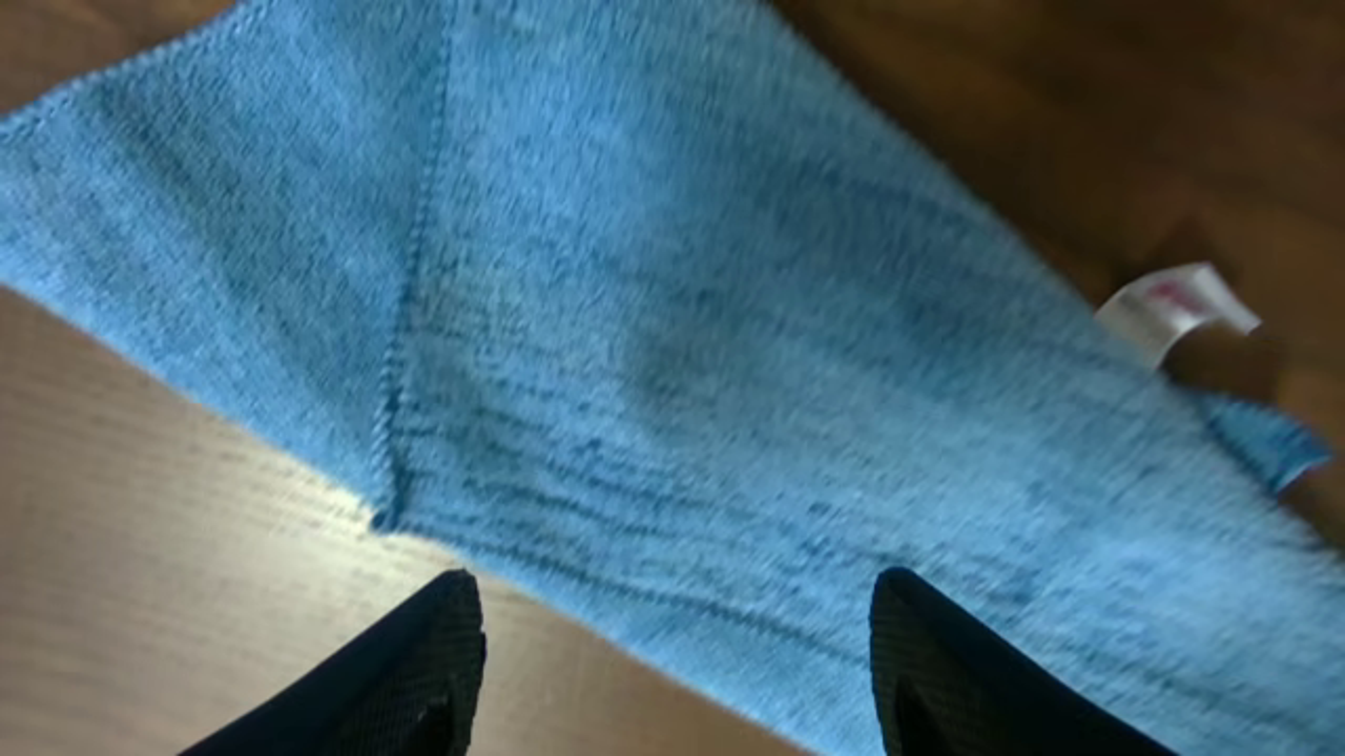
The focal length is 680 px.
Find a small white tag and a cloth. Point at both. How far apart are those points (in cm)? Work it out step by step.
Small white tag: pixel (1173, 301), depth ~ 15.4 cm
Cloth: pixel (530, 244), depth ~ 14.2 cm
Offset across the image ~ 14.4 cm
Depth offset = 15.4 - 14.2 = 1.2 cm
Straight-line distance = sqrt(offset across the image**2 + depth offset**2) = sqrt(14.4**2 + 1.2**2) = 14.4 cm
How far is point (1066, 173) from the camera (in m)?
0.145
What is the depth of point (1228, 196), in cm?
14.8
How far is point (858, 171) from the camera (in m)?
0.142
